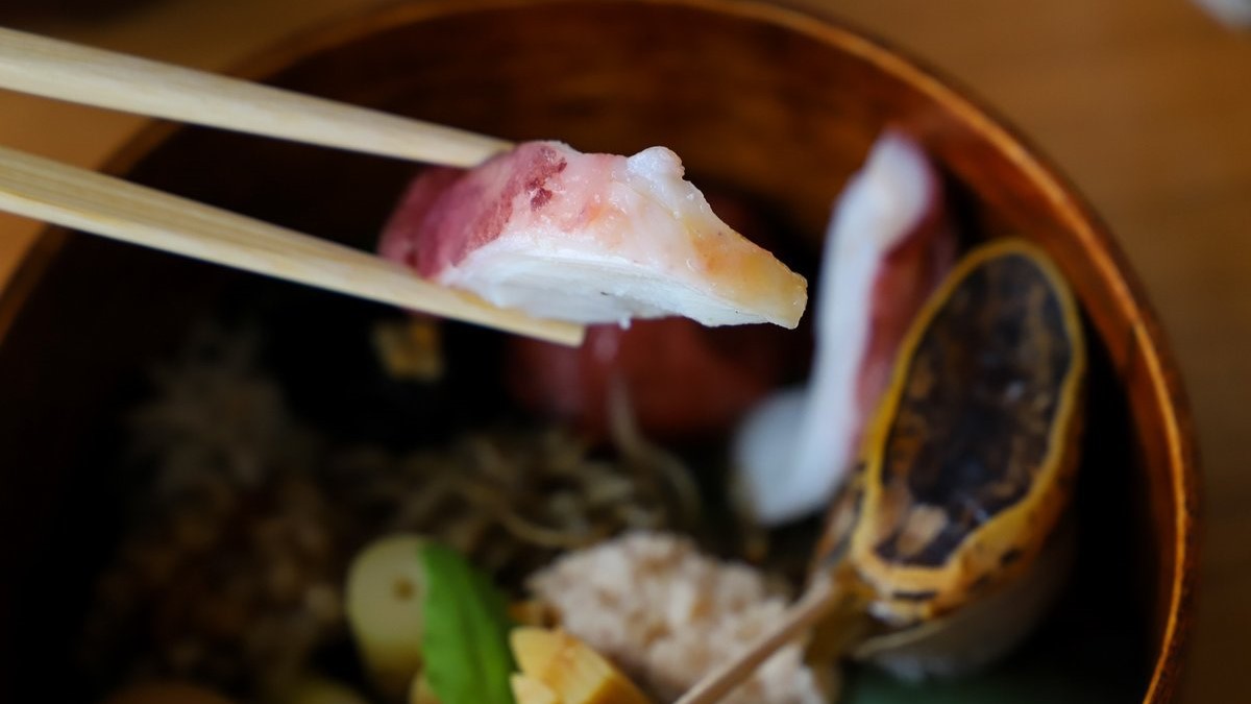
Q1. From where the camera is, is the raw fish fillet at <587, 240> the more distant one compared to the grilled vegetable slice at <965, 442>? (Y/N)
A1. N

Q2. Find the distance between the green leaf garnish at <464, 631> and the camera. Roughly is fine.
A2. The green leaf garnish at <464, 631> sits about 20 cm away.

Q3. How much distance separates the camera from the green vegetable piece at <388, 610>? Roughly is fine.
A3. Looks like 22 cm.

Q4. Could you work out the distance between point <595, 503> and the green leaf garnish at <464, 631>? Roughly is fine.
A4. About 5 cm.

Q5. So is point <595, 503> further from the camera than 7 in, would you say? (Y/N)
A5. Y

